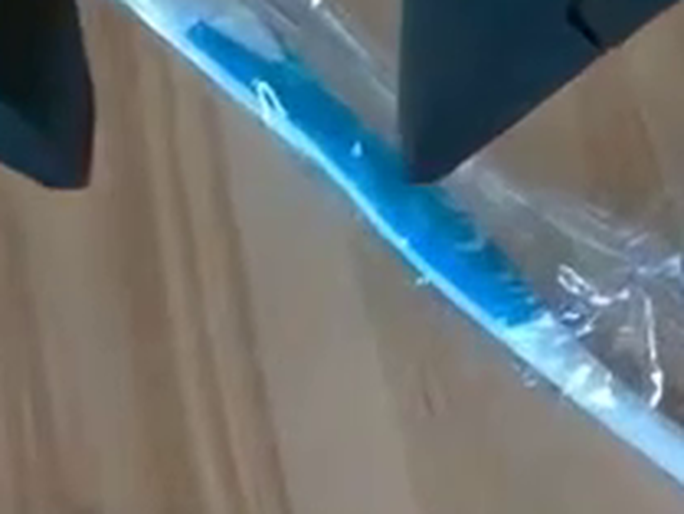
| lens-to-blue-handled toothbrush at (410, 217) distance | 0.142 m |
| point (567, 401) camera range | 0.138 m |
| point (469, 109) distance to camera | 0.085 m |
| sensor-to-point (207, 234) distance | 0.150 m |
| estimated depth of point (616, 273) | 0.140 m |
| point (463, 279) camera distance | 0.141 m |
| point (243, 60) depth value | 0.148 m |
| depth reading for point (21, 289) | 0.154 m |
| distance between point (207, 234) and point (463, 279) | 0.037 m |
